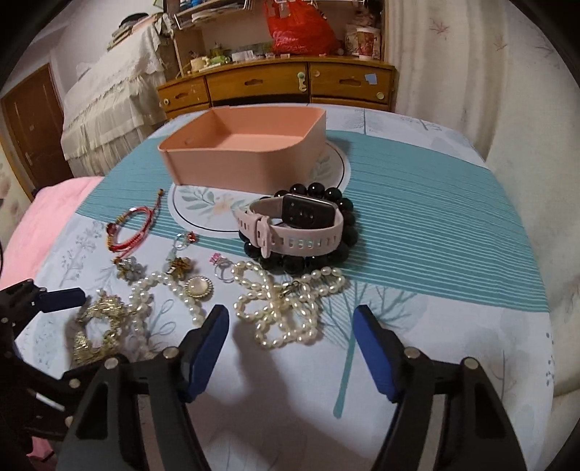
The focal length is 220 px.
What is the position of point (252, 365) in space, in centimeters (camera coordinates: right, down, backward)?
(-2.2, 6.5, -11.2)

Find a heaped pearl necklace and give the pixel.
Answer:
(286, 308)

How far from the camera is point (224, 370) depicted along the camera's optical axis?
0.110 m

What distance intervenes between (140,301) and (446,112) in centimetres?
67.2

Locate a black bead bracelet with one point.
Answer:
[346,250]

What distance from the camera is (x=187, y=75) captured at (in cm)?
90.1

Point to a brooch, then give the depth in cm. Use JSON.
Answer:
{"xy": [198, 286], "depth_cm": 14.3}

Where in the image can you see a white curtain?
(471, 65)

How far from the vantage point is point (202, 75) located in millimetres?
746

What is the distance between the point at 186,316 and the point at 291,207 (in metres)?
0.107

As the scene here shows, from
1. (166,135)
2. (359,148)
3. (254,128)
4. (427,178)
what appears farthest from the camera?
(166,135)

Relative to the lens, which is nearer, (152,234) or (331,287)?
(331,287)

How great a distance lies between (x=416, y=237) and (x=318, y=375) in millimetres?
126

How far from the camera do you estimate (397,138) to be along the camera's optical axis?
0.858 ft

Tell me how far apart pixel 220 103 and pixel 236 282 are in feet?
3.513

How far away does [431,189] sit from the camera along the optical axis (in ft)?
0.631

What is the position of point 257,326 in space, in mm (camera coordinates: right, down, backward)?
(-20, 46, -126)

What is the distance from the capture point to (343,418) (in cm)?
9.0

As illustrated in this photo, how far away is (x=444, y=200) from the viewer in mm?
181

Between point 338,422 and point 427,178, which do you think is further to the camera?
point 427,178

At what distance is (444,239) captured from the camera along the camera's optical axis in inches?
5.99

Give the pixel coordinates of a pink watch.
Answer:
[294,226]

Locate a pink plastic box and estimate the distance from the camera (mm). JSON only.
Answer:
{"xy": [250, 159], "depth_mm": 170}
